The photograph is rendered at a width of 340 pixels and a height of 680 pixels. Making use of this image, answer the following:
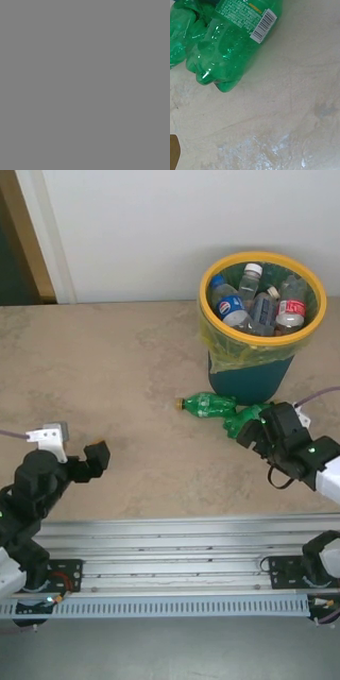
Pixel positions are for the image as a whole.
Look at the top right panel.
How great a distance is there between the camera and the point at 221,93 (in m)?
0.228

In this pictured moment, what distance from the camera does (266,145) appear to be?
0.658 feet

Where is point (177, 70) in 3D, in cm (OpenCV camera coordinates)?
(-11.6, -2.2, 26.0)

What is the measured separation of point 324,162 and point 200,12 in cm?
21.2

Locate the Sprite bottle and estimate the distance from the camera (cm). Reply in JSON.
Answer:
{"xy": [234, 36], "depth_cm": 15.7}

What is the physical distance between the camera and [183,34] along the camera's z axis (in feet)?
0.654

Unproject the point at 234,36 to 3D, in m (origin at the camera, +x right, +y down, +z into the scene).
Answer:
(-0.019, -0.045, 0.157)

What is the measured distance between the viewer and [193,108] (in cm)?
24.7

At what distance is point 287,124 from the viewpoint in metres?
0.191

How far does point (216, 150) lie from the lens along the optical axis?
0.229 metres

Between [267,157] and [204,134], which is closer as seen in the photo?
[267,157]

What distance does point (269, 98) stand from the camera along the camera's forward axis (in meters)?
0.200

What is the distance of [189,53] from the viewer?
185 mm

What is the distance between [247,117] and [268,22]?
11.4 cm

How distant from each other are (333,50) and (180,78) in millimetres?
213

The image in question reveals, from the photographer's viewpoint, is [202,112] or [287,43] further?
[202,112]

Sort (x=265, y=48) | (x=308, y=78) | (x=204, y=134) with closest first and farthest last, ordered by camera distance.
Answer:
(x=308, y=78) → (x=265, y=48) → (x=204, y=134)

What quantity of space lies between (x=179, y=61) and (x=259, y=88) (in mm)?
115
